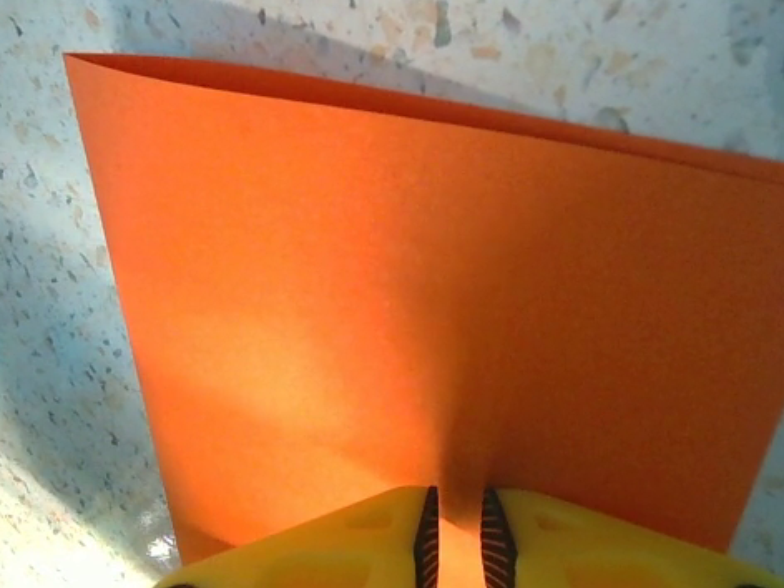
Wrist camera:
**How distant is the orange paper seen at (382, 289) from the gripper fingertips? Tell me briefly.**
The fingertips are 3.6 cm from the orange paper.

